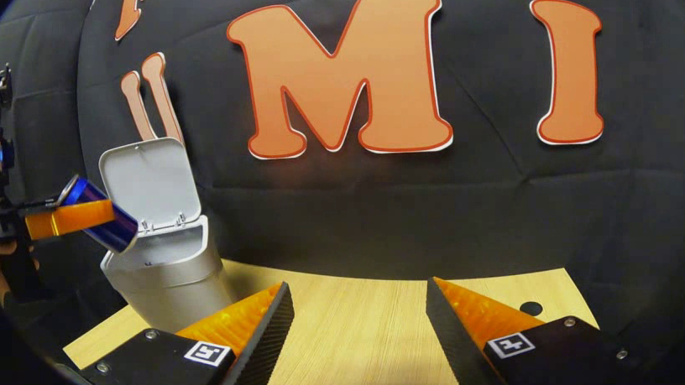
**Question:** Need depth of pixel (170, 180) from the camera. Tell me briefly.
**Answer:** 20.4 in from the camera.

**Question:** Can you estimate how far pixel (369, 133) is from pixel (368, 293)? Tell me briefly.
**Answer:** Somewhere around 18.1 in.

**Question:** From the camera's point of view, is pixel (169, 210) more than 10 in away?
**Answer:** Yes

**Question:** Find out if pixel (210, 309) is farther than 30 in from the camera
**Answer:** No

